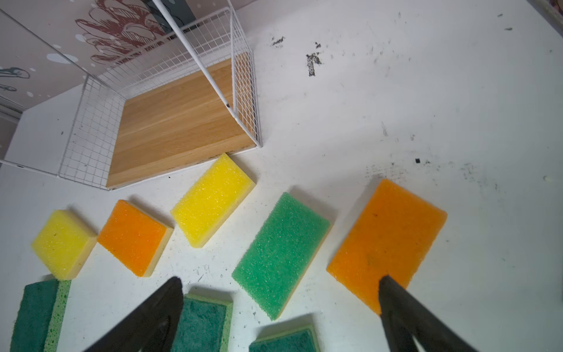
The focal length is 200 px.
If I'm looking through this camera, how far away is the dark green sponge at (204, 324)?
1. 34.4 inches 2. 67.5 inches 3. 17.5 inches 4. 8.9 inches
4. 8.9 inches
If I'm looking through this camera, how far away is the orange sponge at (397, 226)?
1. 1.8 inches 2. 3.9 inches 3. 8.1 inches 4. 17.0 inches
3. 8.1 inches
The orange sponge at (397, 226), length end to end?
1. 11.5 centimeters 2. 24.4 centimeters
1. 11.5 centimeters
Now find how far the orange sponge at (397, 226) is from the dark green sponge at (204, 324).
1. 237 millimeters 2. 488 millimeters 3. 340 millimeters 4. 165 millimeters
1. 237 millimeters
